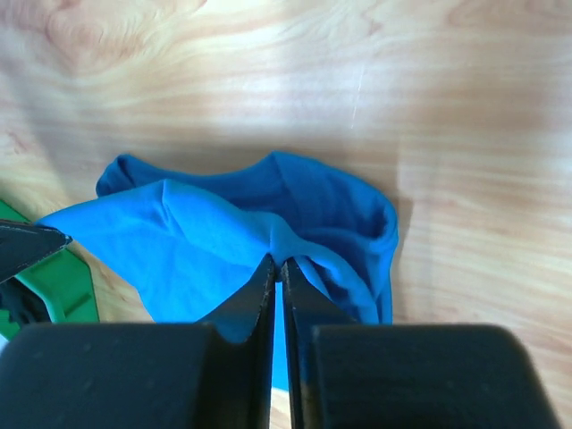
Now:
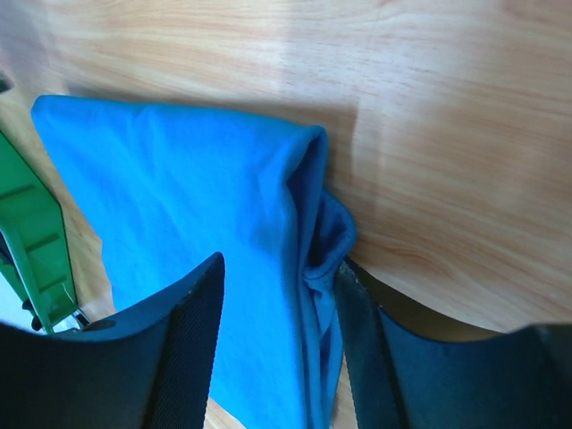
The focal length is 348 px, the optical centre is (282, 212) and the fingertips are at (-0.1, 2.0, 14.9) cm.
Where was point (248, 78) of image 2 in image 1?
[266, 112]
